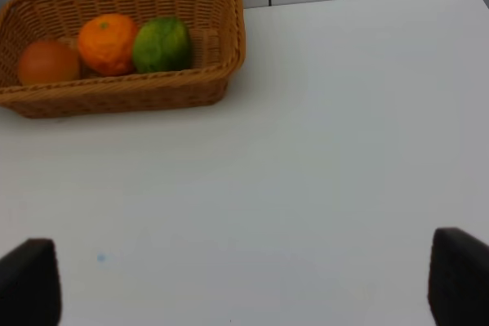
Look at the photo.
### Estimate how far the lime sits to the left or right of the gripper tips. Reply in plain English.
Taken left-right from the claw, the lime is located 0.070m to the left.

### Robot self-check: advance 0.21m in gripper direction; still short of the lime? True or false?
True

